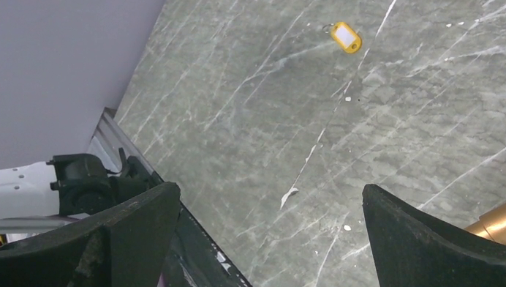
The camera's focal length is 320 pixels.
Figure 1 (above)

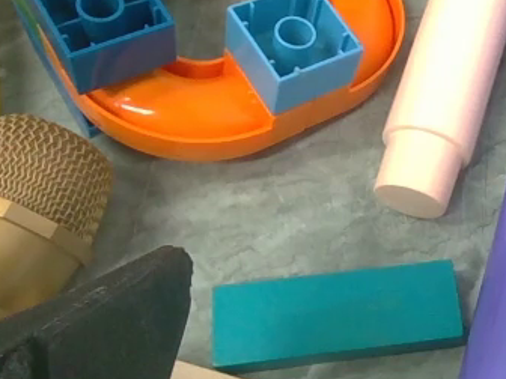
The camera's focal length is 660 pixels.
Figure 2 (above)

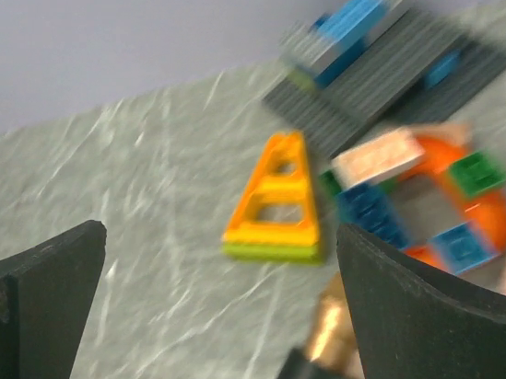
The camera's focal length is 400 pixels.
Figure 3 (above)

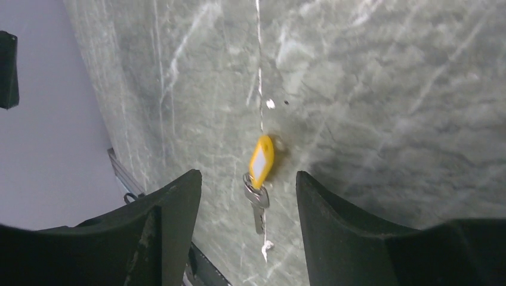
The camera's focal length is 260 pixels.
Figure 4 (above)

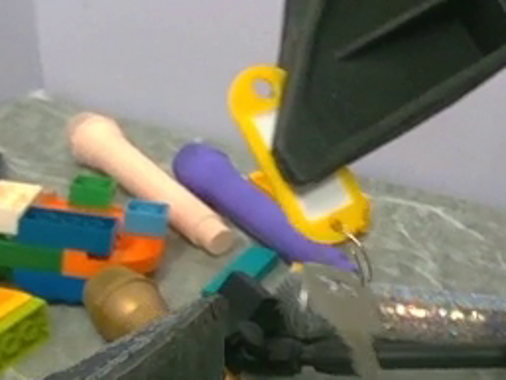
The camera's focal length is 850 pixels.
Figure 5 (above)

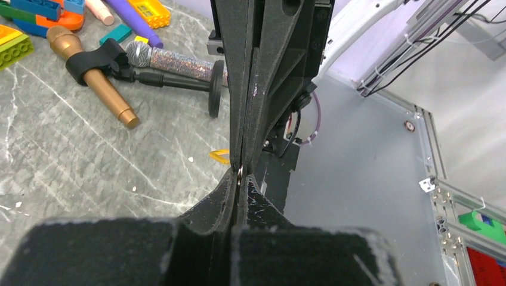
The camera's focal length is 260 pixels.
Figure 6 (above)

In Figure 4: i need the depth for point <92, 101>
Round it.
Roughly 58 centimetres.
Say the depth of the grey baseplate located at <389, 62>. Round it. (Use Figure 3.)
Roughly 40 centimetres from the viewpoint.
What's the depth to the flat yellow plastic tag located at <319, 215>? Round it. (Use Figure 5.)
Estimated at 22 centimetres.
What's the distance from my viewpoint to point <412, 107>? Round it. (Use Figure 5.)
About 22 centimetres.
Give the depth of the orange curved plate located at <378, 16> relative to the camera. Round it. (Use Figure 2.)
Its depth is about 24 centimetres.
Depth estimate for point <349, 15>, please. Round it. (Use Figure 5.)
23 centimetres or so.
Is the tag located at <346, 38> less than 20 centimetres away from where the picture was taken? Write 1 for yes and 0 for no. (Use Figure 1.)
0
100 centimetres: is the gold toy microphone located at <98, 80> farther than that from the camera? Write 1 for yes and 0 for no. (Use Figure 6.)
0
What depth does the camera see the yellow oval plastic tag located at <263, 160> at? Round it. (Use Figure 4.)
The depth is 17 centimetres.
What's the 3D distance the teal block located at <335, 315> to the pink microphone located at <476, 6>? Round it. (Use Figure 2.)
Estimated: 12 centimetres.
